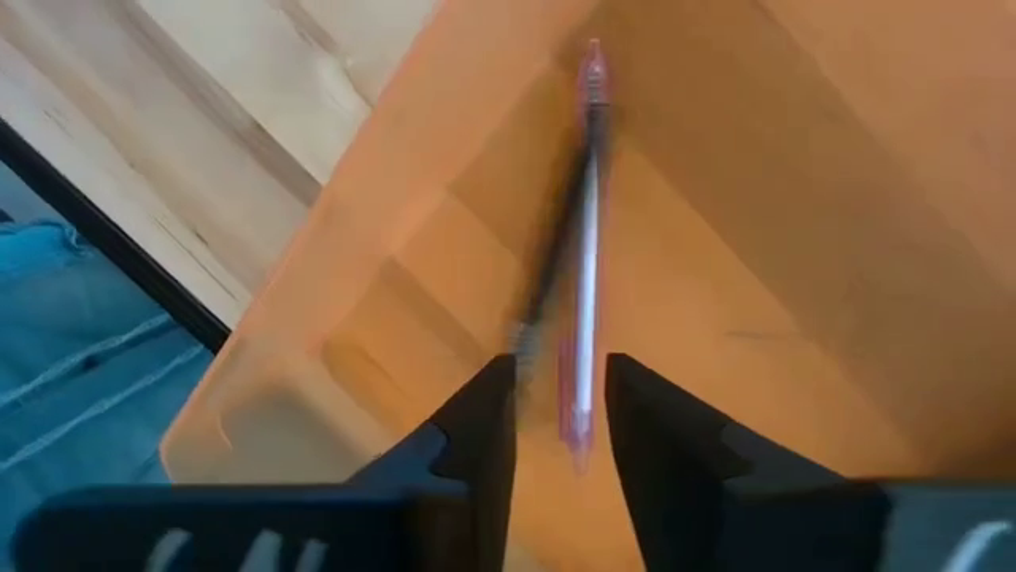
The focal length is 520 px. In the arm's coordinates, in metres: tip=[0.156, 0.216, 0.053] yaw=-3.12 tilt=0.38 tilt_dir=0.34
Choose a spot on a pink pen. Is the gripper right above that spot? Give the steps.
Pink pen: at (586, 239)
Where the gripper would land: (622, 262)
Gap right in the picture ≈ -0.012 m
Gap up in the picture ≈ 0.006 m
Picture right, in the arm's axes = (cos(yaw), sin(yaw)) = (cos(-3.12), sin(-3.12)) = (-1.000, -0.022)
Picture up, in the arm's axes = (-sin(yaw), cos(yaw)) = (0.022, -1.000)
Move = gap right × picture right + gap up × picture up = -0.012 × (-1.000, -0.022) + 0.006 × (0.022, -1.000) = (0.012, -0.006) m
New position = tip + move = (0.156, 0.216) + (0.012, -0.006) = (0.168, 0.210) m
Distance to move = √(0.012² + (-0.006)²) = 0.013 m
Lined up (within 0.02 m)? 0.013 < 0.02, so yes
